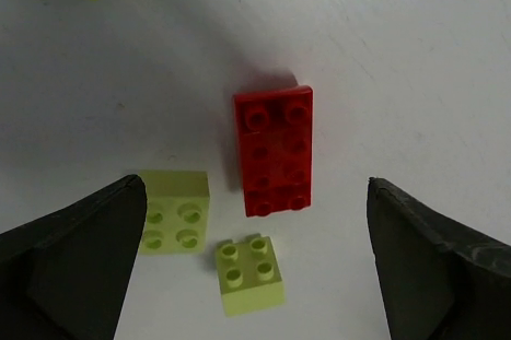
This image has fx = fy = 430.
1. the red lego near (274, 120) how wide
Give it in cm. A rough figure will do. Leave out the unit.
3
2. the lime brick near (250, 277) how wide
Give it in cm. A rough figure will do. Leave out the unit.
3
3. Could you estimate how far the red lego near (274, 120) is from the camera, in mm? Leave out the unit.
176
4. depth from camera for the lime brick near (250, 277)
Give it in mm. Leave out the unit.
217
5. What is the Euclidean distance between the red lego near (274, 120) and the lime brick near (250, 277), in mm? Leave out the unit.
89
